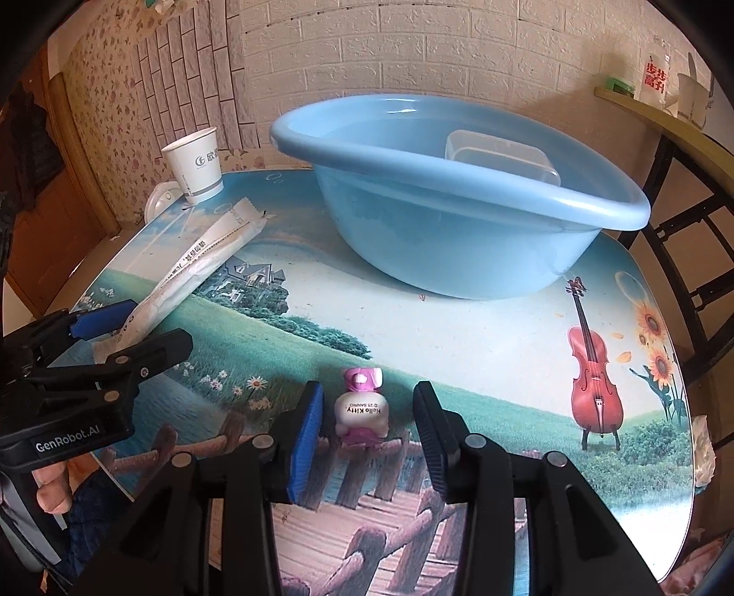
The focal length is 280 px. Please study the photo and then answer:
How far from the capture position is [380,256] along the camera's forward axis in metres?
0.152

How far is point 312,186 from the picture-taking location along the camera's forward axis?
272mm

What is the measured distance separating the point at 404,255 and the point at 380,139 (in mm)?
165

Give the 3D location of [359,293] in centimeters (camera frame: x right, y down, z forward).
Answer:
(-0.5, -1.3, 17.0)

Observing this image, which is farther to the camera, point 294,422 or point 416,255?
point 416,255

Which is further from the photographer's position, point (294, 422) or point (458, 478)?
point (294, 422)

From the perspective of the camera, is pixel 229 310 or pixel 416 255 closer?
pixel 416 255

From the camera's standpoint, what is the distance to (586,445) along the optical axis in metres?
0.102

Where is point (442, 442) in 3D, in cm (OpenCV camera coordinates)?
(2.3, 3.9, 7.7)

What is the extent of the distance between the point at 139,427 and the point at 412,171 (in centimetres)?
18.3

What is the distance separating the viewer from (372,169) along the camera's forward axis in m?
0.080

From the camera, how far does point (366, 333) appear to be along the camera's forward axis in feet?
0.498

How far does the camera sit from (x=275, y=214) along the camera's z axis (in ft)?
0.778

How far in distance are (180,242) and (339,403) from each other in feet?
0.751

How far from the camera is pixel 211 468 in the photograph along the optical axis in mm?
64

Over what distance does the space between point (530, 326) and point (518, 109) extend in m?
0.577

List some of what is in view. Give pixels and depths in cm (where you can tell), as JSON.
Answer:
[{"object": "clear box", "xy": [502, 155]}, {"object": "small bottle", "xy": [361, 408], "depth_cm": 10.6}, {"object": "counter", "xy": [481, 330], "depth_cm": 15.1}, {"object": "basin", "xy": [458, 201]}]

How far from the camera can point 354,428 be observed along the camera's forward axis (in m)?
0.105
